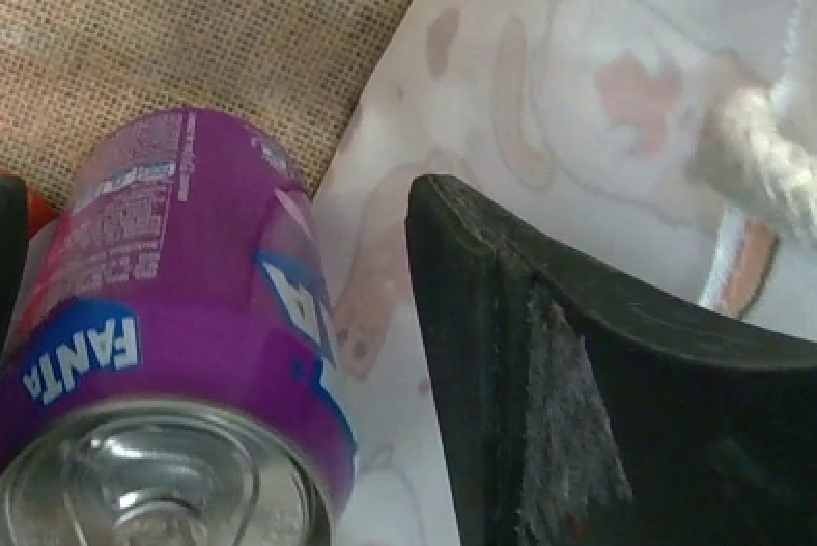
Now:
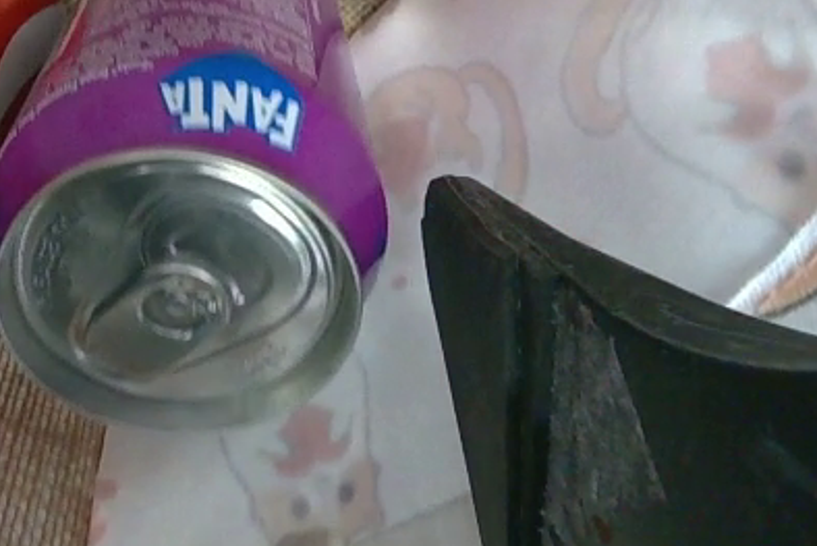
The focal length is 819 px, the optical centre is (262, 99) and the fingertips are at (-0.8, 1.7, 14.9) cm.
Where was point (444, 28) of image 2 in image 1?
[402, 126]
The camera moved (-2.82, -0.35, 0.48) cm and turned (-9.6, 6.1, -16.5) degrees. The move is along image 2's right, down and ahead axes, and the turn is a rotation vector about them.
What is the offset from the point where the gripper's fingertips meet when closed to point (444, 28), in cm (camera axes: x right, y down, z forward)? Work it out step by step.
Same point in image 1: (402, 126)
Lens distortion: small
Without the rotation = (402, 126) rotated by (9.6, -6.1, 16.5) degrees = (321, 17)
Shift in x = 321 - 444 = -123 px
Pixels from centre = 321 - 262 = 59 px
Depth = (focal length * move right - pixels from centre * move ahead) / shift = (819 * (-2.82) - 59 * 0.48) / (-123) = (-2309.58 - 28.32) / (-123) = -2337.9 / (-123) = 19.0 cm
Right of the camera = (x - centre x) * depth / focal length = (444 - 262) * 19.0 / 819 = 4.2 cm
Down from the camera = (y - centre y) * depth / focal length = (28 - 99) * 19.0 / 819 = -1.6 cm
Offset = (right, down, depth) - fingertips = (4.2, -1.6, 19.0) - (-0.8, 1.7, 14.9) = (5.0, -3.3, 4.1) cm
Is that point where the fingertips would close? no
